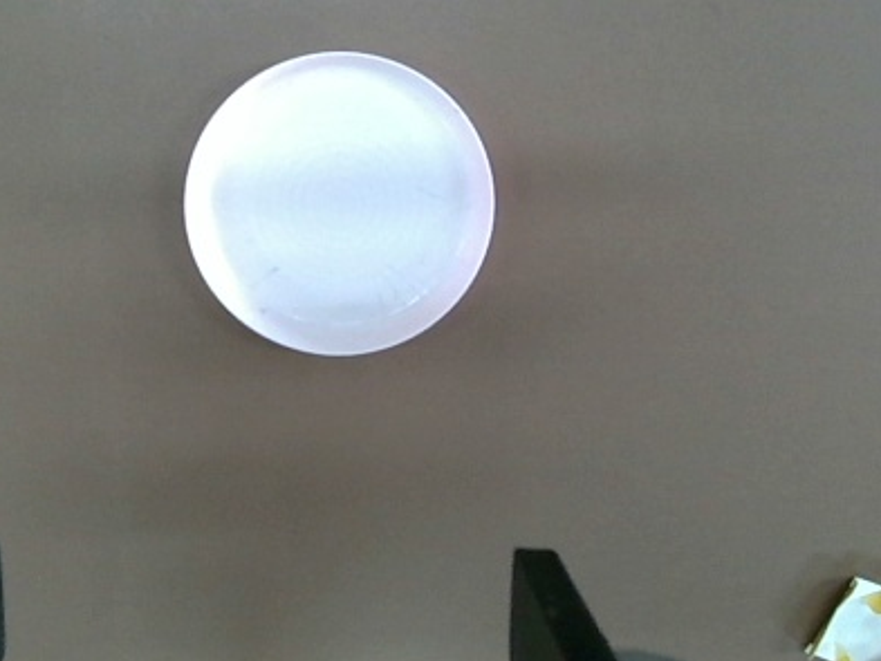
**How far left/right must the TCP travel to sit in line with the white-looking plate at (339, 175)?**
My estimate is 2.5 centimetres right.

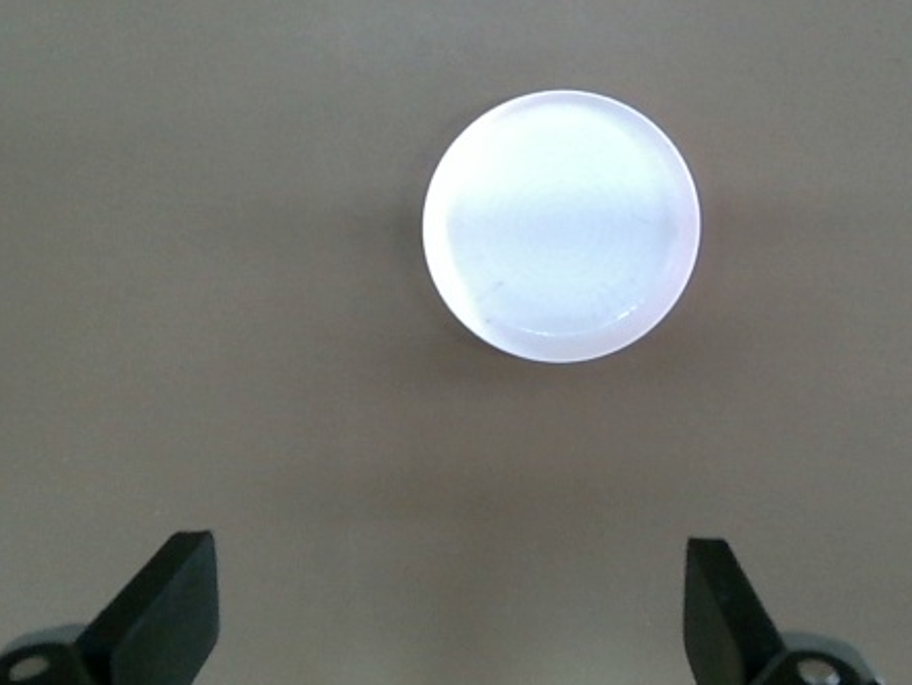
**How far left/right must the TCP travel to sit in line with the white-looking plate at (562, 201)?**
My estimate is 4.9 centimetres right.

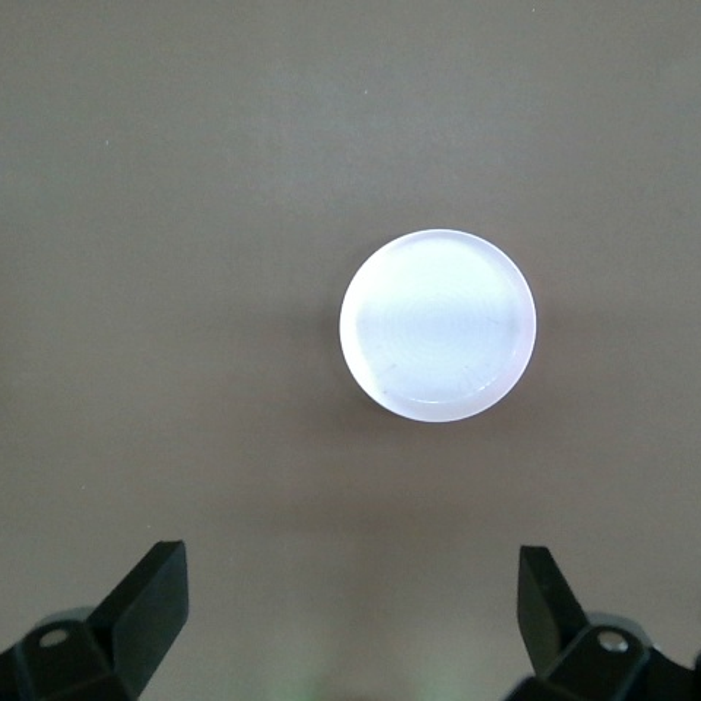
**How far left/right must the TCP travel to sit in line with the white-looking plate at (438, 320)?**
My estimate is 5.7 centimetres right.

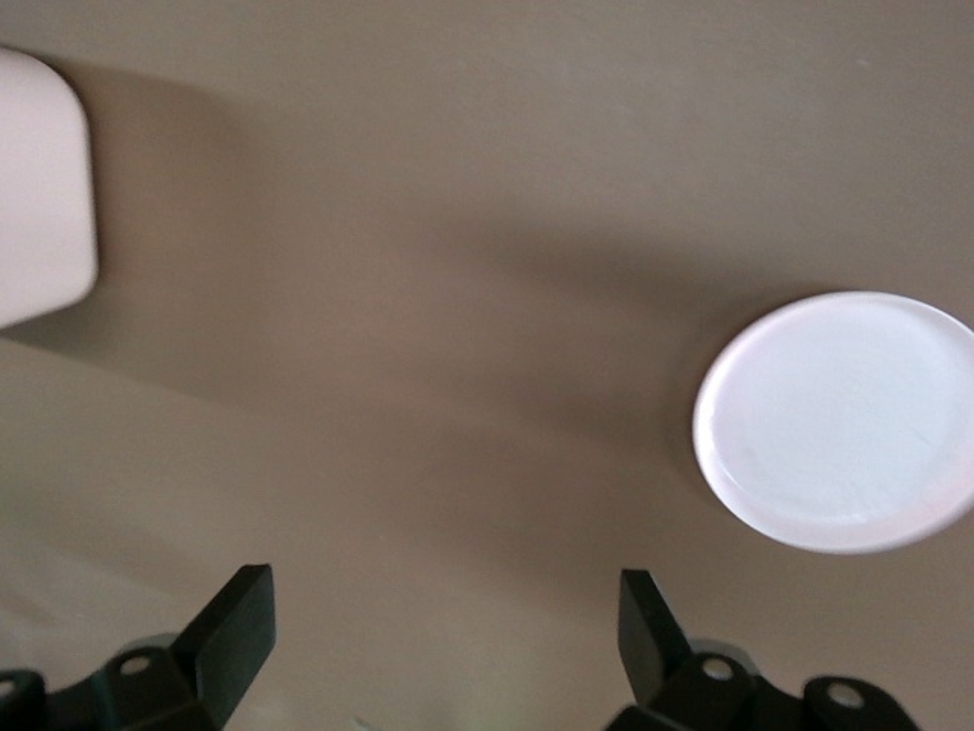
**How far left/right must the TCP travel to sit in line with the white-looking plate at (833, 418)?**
My estimate is 24.6 centimetres right.

